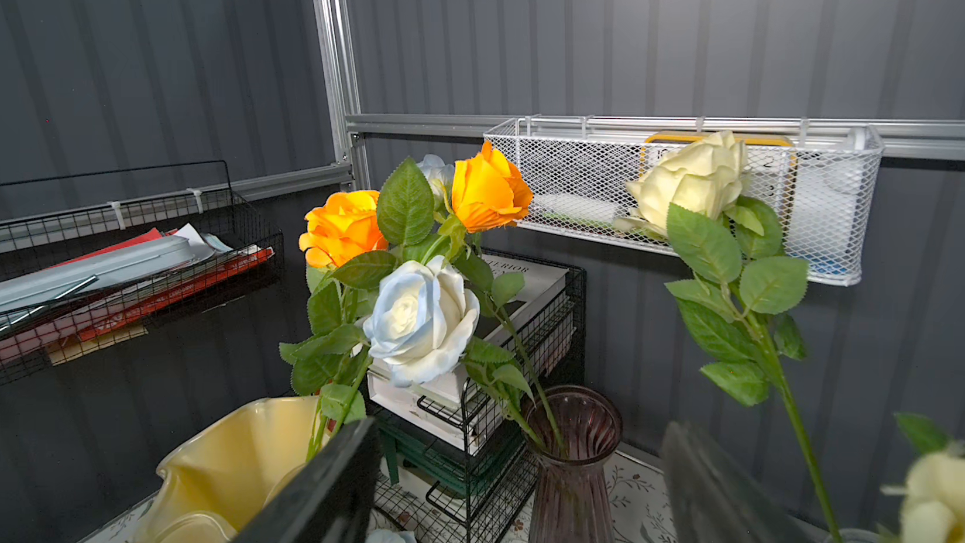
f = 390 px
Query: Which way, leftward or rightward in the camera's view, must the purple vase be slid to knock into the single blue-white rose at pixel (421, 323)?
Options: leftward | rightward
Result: leftward
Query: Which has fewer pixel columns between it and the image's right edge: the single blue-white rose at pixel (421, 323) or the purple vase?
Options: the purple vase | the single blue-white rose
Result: the purple vase
